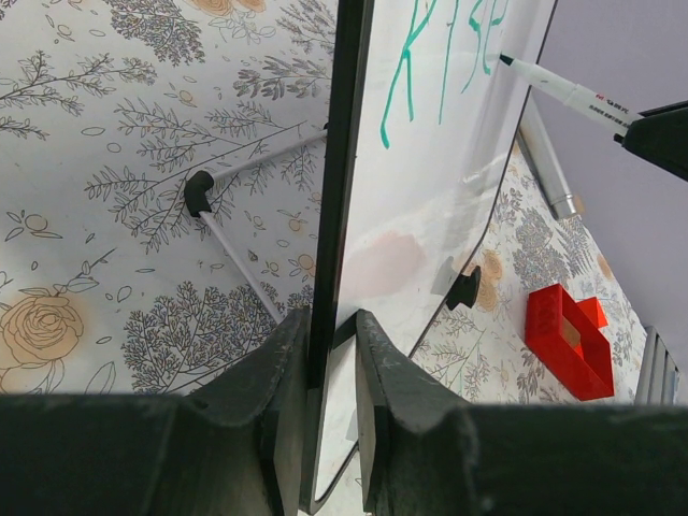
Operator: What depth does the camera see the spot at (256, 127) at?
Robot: 293 millimeters.
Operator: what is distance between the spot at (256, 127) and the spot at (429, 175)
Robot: 163 millimeters.
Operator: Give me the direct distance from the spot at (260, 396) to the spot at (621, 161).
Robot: 732 millimeters.
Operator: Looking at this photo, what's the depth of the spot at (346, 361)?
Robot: 145 millimeters.
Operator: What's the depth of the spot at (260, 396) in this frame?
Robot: 78 millimeters.
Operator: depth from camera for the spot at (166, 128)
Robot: 246 millimeters.
